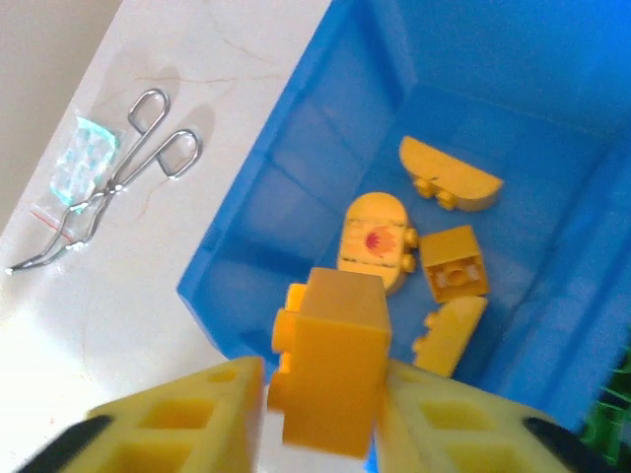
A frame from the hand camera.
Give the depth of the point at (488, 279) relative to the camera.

Around 233 millimeters.

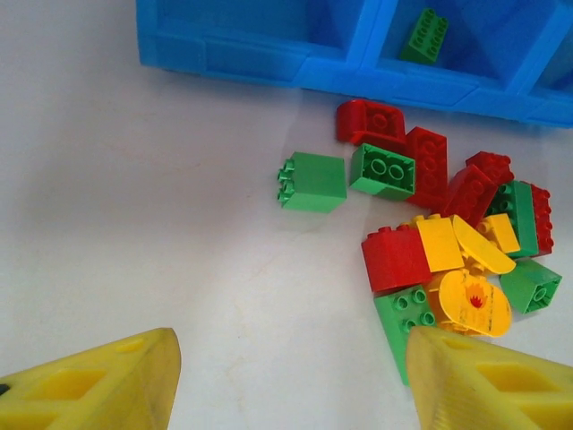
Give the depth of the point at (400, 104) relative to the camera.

Around 336 millimeters.

